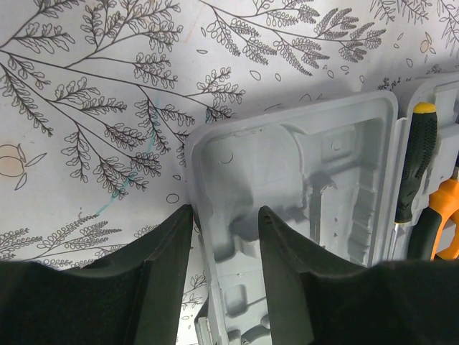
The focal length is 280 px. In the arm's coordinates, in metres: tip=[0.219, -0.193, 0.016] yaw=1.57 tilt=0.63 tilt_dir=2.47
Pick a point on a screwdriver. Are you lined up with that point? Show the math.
Screwdriver: pixel (423, 129)
Going straight down, the gripper lands at: (224, 211)
Gap right in the picture ≈ 0.117 m
Gap up in the picture ≈ 0.039 m
Picture right, in the arm's axes = (cos(yaw), sin(yaw)) = (cos(1.57), sin(1.57)) = (0.001, 1.000)
Picture up, in the arm's axes = (-sin(yaw), cos(yaw)) = (-1.000, 0.001)
Move = gap right × picture right + gap up × picture up = 0.117 × (0.001, 1.000) + 0.039 × (-1.000, 0.001) = (-0.039, 0.117) m
Target = tip + move = (0.219, -0.193) + (-0.039, 0.117) = (0.180, -0.076) m
Distance to move = √((-0.039)² + 0.117²) = 0.123 m
Lined up (within 0.02 m)? 0.123 ≥ 0.02, so no
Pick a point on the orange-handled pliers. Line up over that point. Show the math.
Orange-handled pliers: pixel (443, 201)
Going straight down, the gripper lands at: (224, 211)
Gap right in the picture ≈ 0.174 m
Gap up in the picture ≈ -0.023 m, after correcting for the viewing angle (in raw pixels, the point is above the landing spot)
Picture right, in the arm's axes = (cos(yaw), sin(yaw)) = (cos(1.57), sin(1.57)) = (0.001, 1.000)
Picture up, in the arm's axes = (-sin(yaw), cos(yaw)) = (-1.000, 0.001)
Move = gap right × picture right + gap up × picture up = 0.174 × (0.001, 1.000) + (-0.023) × (-1.000, 0.001) = (0.023, 0.174) m
Target = tip + move = (0.219, -0.193) + (0.023, 0.174) = (0.242, -0.019) m
Distance to move = √(0.023² + 0.174²) = 0.176 m
Lined up before the move (within 0.02 m)? 0.176 ≥ 0.02, so no
